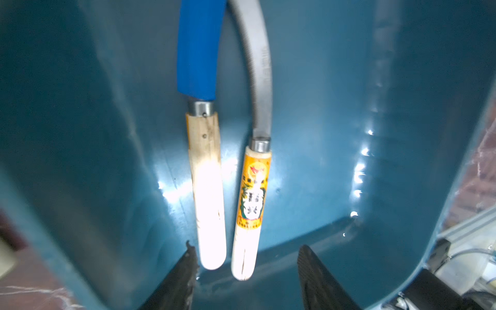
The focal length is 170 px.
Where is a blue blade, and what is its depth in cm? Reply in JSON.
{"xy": [202, 13], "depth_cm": 10.0}
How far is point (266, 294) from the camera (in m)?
0.185
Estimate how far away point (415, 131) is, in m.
0.145
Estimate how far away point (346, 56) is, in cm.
14.7
